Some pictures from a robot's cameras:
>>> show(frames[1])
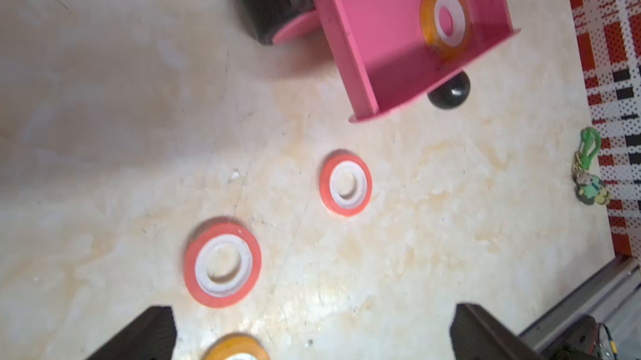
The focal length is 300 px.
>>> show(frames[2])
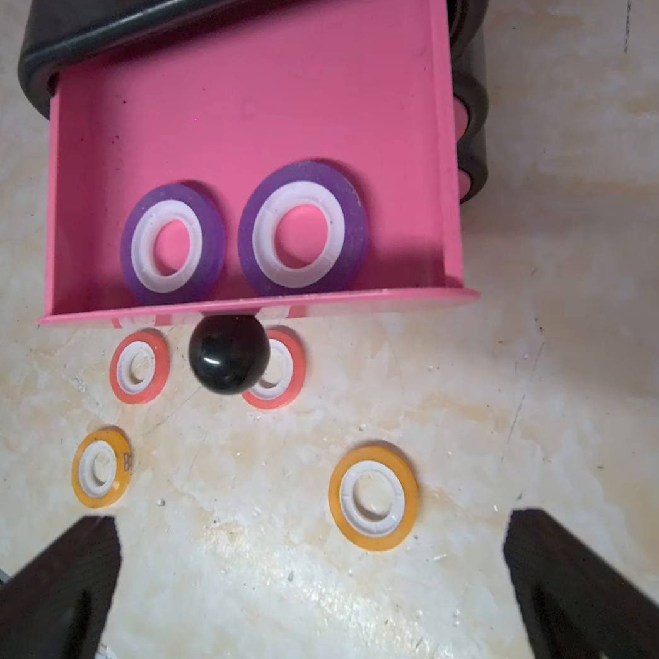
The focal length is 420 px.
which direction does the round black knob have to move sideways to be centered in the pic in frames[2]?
right
